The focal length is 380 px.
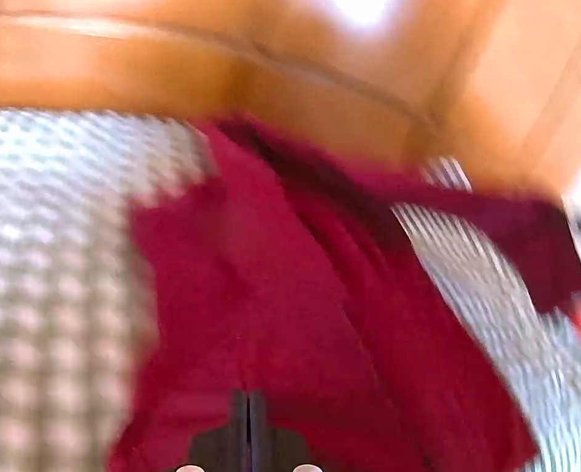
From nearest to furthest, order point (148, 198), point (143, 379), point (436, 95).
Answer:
1. point (143, 379)
2. point (148, 198)
3. point (436, 95)

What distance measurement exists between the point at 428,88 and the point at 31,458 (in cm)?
75.6

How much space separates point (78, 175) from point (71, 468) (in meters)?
0.255

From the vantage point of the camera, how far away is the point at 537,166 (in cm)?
90.0

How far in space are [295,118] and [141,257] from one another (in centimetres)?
43.1

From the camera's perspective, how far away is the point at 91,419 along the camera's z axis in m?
0.145

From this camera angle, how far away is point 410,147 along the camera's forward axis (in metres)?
0.725

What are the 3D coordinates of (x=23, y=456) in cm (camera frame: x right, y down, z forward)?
(-11.8, 9.4, 11.3)

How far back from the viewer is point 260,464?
75 millimetres

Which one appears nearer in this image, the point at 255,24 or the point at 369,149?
the point at 255,24

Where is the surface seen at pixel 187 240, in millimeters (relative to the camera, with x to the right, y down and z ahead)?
(-73, 2, 261)

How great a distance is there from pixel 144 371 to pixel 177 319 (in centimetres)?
3.8

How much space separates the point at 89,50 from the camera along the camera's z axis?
417 millimetres

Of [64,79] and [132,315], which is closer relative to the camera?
[132,315]

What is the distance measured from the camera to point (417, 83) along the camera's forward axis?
63.0cm

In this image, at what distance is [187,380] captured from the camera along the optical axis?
172 mm

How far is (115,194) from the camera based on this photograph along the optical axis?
29.4 cm
